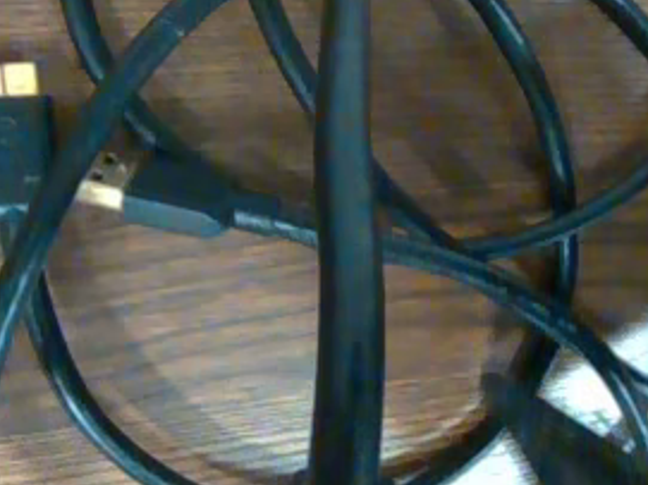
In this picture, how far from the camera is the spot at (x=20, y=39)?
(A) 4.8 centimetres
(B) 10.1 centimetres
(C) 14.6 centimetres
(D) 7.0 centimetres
C
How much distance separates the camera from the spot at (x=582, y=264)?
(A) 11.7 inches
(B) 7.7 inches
B
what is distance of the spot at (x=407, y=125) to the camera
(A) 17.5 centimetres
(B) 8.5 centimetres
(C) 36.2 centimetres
A
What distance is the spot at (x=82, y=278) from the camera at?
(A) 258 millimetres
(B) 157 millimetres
B
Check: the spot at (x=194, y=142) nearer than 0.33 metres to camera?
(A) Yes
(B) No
A
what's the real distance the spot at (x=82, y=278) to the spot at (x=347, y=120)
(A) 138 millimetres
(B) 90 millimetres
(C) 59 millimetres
B
